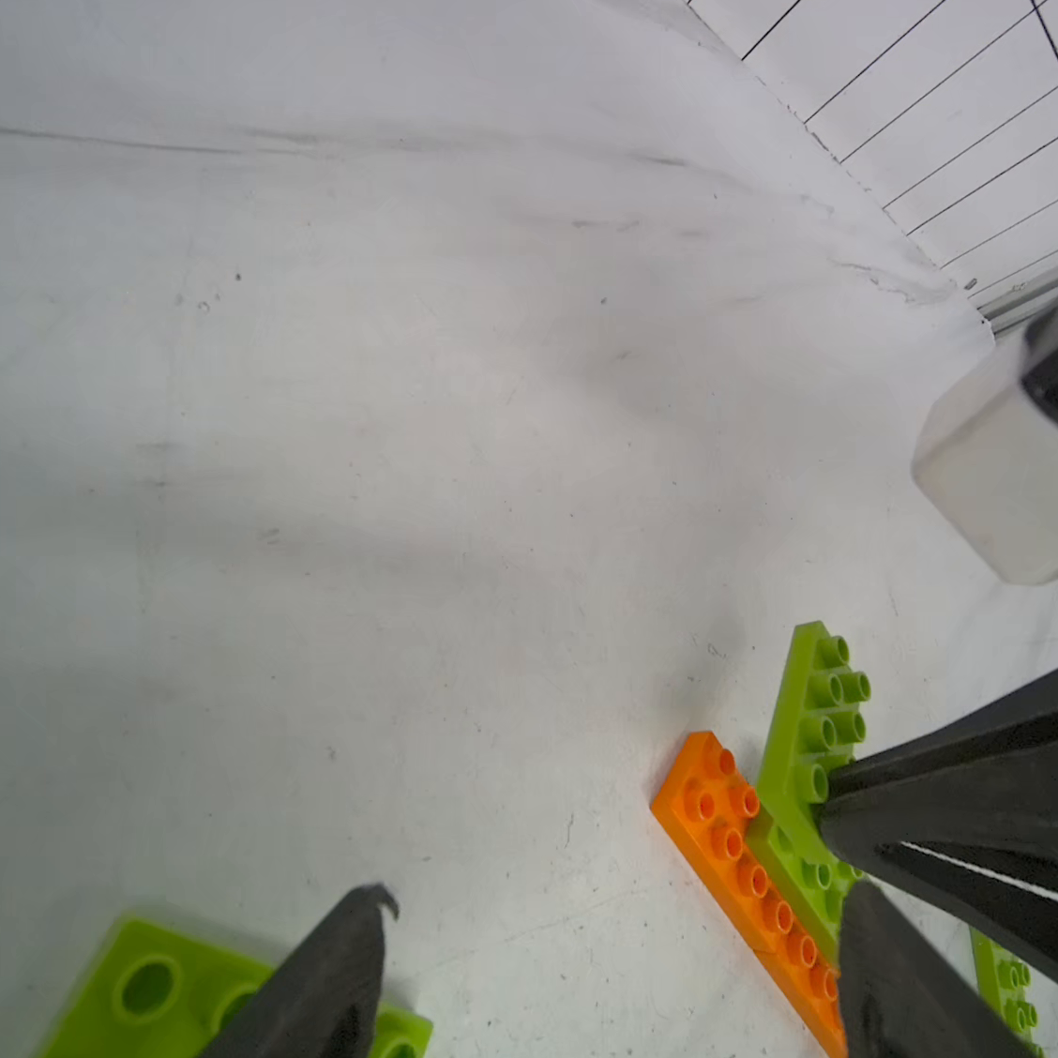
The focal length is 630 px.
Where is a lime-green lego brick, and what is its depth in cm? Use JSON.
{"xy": [815, 730], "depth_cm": 18.8}
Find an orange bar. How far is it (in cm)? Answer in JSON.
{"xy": [702, 808], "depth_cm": 20.3}
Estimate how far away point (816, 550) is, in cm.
31.5
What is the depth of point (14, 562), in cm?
11.3
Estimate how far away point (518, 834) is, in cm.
16.6
